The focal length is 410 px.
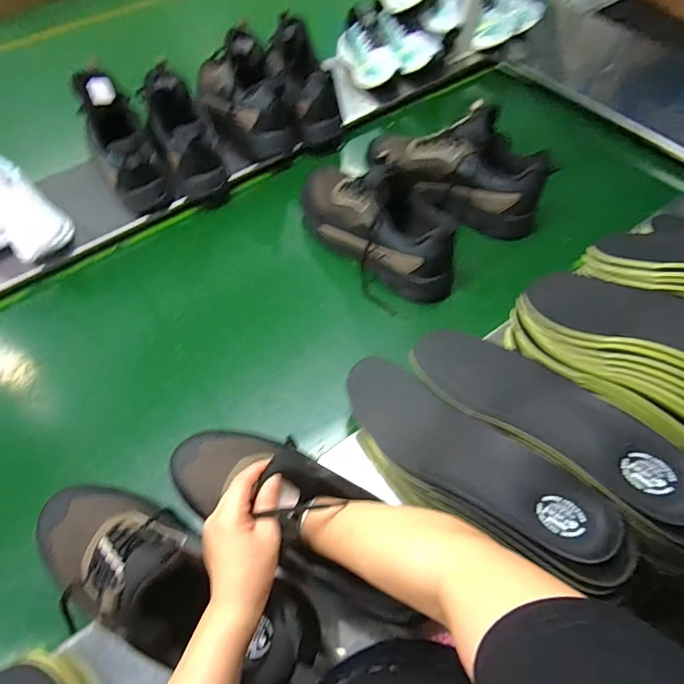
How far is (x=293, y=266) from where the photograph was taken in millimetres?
741

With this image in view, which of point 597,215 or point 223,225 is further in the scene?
point 597,215

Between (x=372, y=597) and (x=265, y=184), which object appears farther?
(x=265, y=184)

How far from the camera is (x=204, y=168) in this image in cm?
77.7

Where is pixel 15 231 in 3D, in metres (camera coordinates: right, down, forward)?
(-0.561, -0.188, 0.698)

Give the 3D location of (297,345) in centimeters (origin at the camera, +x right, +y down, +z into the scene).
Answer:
(-7.3, 0.7, 66.0)

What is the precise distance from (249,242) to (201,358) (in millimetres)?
256

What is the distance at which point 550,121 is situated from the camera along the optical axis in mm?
1139

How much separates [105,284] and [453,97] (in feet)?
3.285

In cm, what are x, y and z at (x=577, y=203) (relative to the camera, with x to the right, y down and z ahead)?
(63.7, -37.1, 117.5)

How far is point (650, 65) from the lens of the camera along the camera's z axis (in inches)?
60.22

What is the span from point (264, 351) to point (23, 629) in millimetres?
492

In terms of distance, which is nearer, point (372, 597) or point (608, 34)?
point (372, 597)

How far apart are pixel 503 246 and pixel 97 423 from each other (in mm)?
841

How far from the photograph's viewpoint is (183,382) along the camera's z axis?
62.7 centimetres

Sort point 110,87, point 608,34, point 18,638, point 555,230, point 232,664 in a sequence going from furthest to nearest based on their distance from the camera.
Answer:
point 608,34, point 555,230, point 110,87, point 18,638, point 232,664

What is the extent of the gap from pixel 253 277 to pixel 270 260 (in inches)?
1.87

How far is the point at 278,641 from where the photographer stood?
0.323m

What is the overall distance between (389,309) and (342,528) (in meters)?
0.408

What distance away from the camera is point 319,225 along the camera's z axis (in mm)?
752

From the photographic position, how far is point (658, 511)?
383 mm

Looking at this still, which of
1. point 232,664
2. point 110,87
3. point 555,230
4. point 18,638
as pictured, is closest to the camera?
point 232,664

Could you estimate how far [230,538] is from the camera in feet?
1.037
